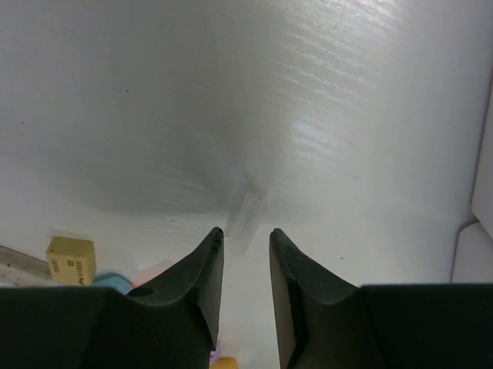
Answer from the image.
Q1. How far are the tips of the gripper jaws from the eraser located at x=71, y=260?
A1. The gap is 101 mm.

